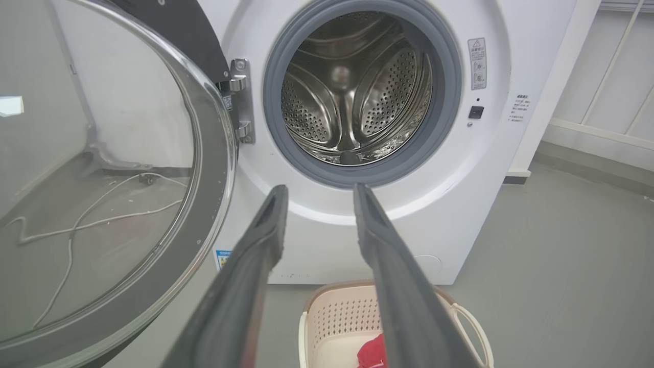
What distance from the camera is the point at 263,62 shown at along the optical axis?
41.0 centimetres

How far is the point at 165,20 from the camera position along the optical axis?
0.259m

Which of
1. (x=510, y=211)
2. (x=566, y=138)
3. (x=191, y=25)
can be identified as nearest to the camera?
(x=191, y=25)

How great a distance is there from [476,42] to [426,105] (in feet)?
0.409

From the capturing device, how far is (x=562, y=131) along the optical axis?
1551 mm

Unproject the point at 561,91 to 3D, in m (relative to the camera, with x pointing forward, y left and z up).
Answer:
(1.034, -1.021, 0.368)

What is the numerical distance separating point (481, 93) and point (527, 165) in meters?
1.066

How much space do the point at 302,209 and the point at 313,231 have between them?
60 mm

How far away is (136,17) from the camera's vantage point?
0.230 metres

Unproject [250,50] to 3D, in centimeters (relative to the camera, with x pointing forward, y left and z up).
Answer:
(40.2, 11.8, 20.3)

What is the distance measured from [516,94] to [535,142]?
0.991 m

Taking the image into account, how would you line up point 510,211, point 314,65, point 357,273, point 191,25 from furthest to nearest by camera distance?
point 510,211
point 314,65
point 357,273
point 191,25

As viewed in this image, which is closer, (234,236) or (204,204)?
(204,204)

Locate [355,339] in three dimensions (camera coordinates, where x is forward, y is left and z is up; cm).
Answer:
(56.2, -7.1, -36.7)

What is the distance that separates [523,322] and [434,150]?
0.528 m

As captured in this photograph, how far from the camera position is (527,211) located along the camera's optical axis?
102.1cm

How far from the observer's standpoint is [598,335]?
57.8 cm

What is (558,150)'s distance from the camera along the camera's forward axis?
1.553 meters

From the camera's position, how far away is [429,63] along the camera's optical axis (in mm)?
434

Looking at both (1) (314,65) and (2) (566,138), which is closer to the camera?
(1) (314,65)

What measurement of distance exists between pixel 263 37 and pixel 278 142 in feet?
0.580

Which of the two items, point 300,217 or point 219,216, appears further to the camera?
point 300,217

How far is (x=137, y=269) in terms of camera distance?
0.283 meters
